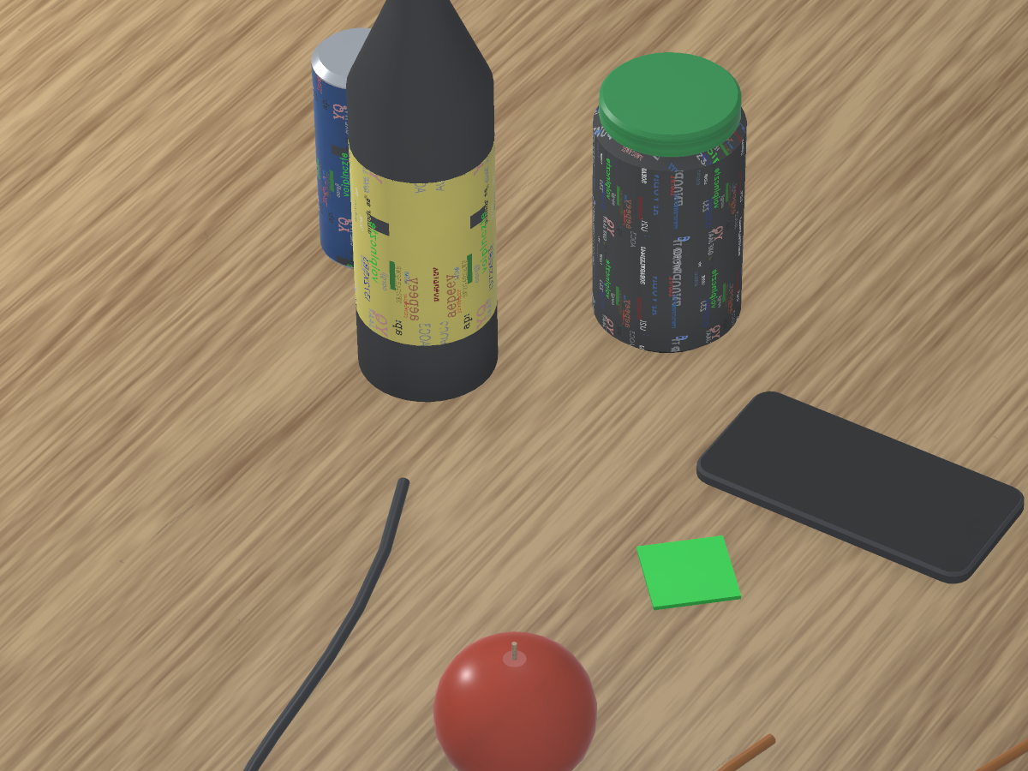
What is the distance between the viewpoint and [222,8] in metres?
2.645

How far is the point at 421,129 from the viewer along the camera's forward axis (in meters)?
2.254

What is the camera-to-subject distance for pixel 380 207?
2296 mm

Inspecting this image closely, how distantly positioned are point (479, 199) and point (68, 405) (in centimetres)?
25.7

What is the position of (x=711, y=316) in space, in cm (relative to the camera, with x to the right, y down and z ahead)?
(10.6, -3.7, 238.9)

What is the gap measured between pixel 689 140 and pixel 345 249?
0.238 m

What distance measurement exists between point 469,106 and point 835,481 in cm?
27.6

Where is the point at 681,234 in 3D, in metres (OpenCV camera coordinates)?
(0.088, -0.080, 2.343)

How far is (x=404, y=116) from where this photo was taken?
2252 millimetres

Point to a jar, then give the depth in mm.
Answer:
(668, 202), 2328 mm

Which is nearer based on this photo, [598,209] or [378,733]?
[378,733]

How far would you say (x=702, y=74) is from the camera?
234.3cm

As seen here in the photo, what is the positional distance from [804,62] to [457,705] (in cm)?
62.0

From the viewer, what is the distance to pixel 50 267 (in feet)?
8.085

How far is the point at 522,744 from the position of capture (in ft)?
6.931

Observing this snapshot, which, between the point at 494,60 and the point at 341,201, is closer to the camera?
the point at 341,201

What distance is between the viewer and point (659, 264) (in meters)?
2.356
